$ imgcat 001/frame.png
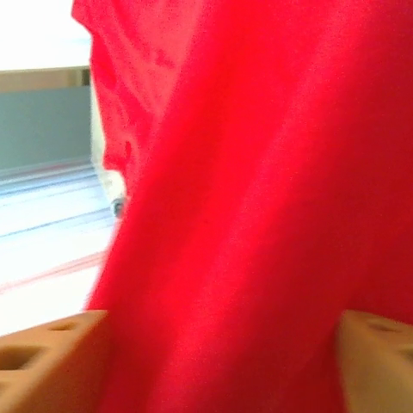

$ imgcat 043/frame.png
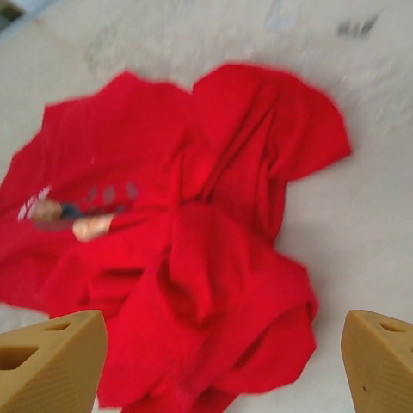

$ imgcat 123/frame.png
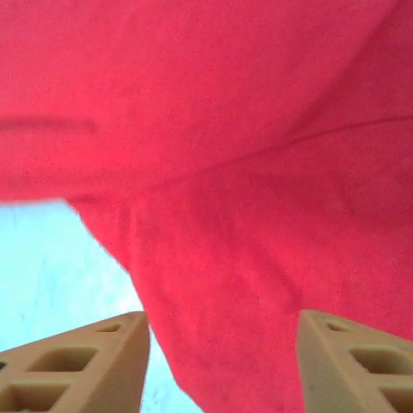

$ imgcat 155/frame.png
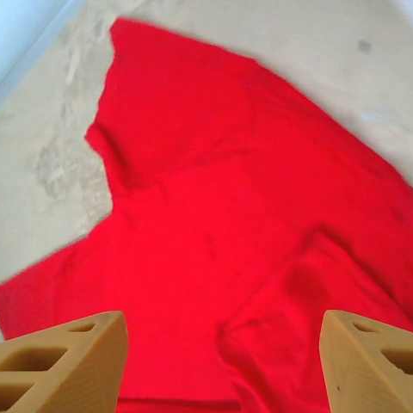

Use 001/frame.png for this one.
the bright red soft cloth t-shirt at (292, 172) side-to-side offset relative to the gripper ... Right by 15 mm.
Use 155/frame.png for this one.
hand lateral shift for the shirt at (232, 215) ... Right by 7 mm.
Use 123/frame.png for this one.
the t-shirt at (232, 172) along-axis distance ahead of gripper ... 83 mm.
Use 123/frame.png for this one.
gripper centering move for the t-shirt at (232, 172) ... Right by 4 mm / up by 13 mm.
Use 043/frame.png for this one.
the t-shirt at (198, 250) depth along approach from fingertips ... 107 mm.
